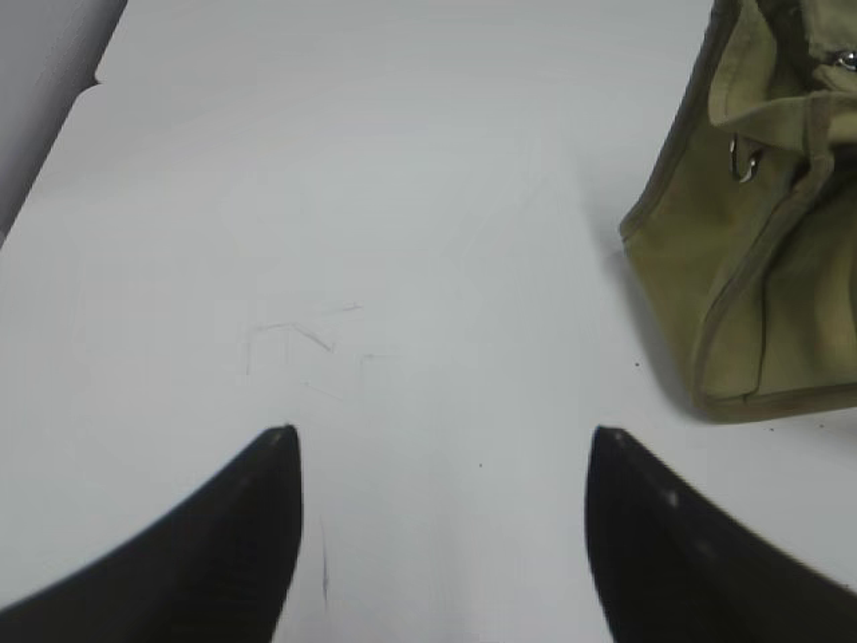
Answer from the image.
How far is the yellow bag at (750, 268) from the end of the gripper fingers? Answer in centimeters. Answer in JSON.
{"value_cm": 20.7}

